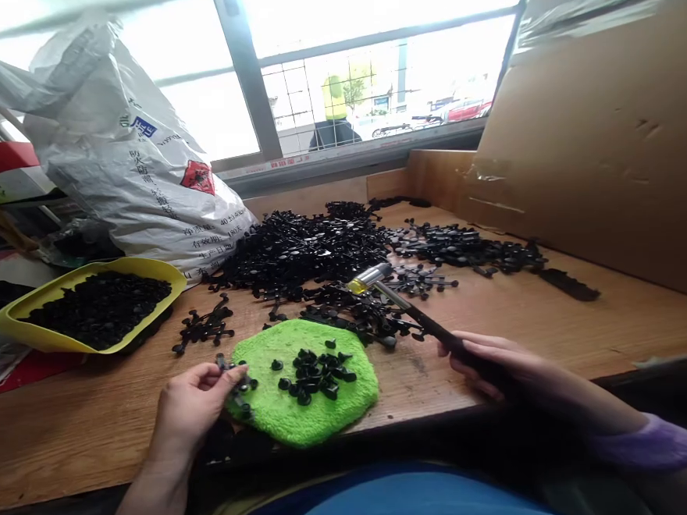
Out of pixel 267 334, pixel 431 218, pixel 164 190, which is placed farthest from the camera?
pixel 431 218

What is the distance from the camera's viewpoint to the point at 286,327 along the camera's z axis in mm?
366

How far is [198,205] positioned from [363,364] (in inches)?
19.59

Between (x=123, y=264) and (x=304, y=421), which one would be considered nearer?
(x=304, y=421)

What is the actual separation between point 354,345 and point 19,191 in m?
0.79

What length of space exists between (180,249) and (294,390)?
428 millimetres

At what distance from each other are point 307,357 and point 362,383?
7.3cm

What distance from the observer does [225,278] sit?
20.92 inches

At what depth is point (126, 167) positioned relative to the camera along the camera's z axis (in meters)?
0.40

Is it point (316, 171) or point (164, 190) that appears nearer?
point (164, 190)

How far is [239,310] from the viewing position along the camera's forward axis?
442mm

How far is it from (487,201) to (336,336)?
0.58 m

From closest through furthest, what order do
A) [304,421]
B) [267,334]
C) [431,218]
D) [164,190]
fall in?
[304,421], [267,334], [164,190], [431,218]

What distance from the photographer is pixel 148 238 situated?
44.0 cm

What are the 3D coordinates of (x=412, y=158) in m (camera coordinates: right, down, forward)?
(0.213, -0.437, 0.918)

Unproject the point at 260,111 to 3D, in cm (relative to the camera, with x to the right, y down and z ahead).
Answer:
(-23.4, -54.6, 67.8)

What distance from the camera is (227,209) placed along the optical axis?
54.1 cm

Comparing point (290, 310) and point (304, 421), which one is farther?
point (290, 310)

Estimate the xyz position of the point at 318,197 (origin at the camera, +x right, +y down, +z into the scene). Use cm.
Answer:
(-9.5, -28.0, 88.0)

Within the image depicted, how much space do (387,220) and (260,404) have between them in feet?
2.20

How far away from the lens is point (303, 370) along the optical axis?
0.955 ft

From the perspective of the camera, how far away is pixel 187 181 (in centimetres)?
47.6

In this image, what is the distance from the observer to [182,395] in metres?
0.22
